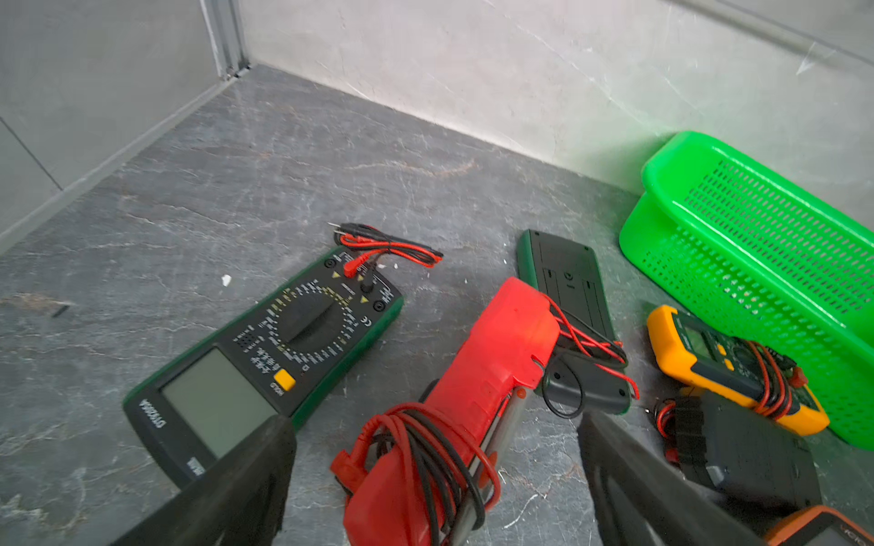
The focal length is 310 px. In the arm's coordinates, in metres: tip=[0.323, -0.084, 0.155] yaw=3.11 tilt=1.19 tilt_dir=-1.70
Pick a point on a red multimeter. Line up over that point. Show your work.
Red multimeter: at (477, 378)
Going straight down, the gripper lands at: (405, 465)
Error right in the image ≈ 0.040 m
Error up in the image ≈ 0.043 m
Image right, in the arm's axes = (cos(yaw), sin(yaw)) = (cos(3.11), sin(3.11)) = (-1.000, 0.032)
Image up, in the arm's axes = (-sin(yaw), cos(yaw)) = (-0.032, -1.000)
Move = error right × image right + error up × image up = 0.040 × (-1.000, 0.032) + 0.043 × (-0.032, -1.000) = (-0.041, -0.042) m
Goal = tip + move = (0.323, -0.084) + (-0.041, -0.042) = (0.282, -0.126) m
Length of the move = √((-0.041)² + (-0.042)²) = 0.059 m
Already lined up (within 0.02 m)? 0.059 ≥ 0.02, so no
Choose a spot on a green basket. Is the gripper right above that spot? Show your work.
Green basket: at (757, 283)
Going straight down, the gripper lands at: (405, 465)
Error right in the image ≈ 0.327 m
Error up in the image ≈ 0.149 m
Image right, in the arm's axes = (cos(yaw), sin(yaw)) = (cos(3.11), sin(3.11)) = (-1.000, 0.032)
Image up, in the arm's axes = (-sin(yaw), cos(yaw)) = (-0.032, -1.000)
Move = error right × image right + error up × image up = 0.327 × (-1.000, 0.032) + 0.149 × (-0.032, -1.000) = (-0.332, -0.139) m
Goal = tip + move = (0.323, -0.084) + (-0.332, -0.139) = (-0.009, -0.223) m
Length of the move = √((-0.332)² + (-0.139)²) = 0.360 m
Lined up (within 0.02 m)? 0.360 ≥ 0.02, so no
